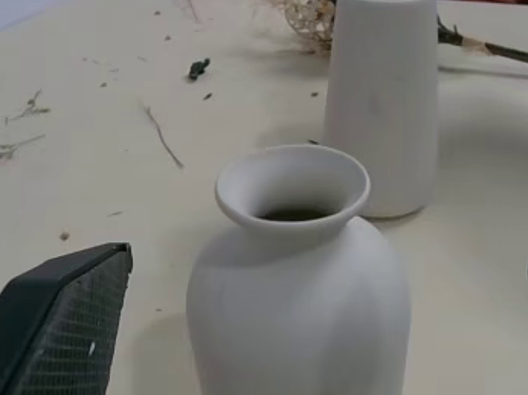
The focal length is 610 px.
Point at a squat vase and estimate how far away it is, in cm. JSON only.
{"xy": [296, 365], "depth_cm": 17.3}
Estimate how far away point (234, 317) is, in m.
0.173
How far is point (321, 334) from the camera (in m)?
0.171
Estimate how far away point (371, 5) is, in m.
0.316
